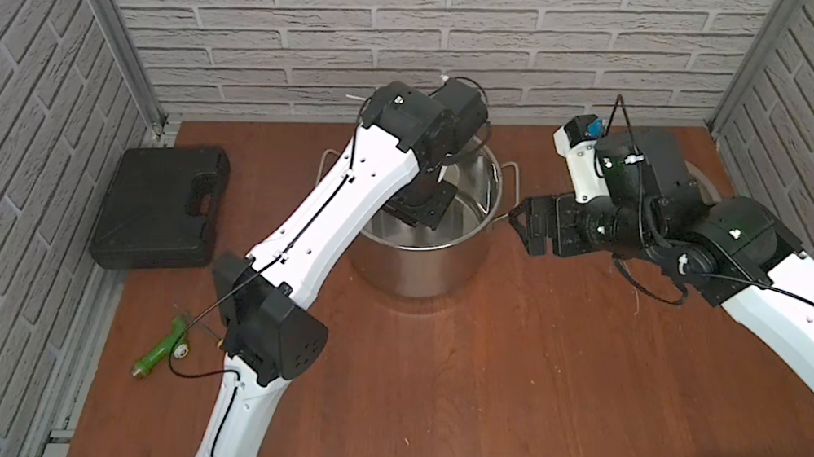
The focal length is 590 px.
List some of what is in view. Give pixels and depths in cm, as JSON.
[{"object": "black plastic tool case", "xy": [162, 204], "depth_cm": 102.0}, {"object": "green plastic hose nozzle", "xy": [165, 346], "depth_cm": 89.6}]
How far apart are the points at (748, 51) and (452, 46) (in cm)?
56.5
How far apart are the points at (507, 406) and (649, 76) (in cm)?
71.2
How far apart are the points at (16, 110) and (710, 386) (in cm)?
108.0
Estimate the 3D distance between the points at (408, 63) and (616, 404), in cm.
70.2
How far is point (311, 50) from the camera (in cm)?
113.9
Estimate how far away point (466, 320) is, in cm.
95.1
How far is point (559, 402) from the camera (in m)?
0.87
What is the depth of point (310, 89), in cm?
120.6
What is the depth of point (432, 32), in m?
1.11
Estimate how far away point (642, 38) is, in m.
1.12
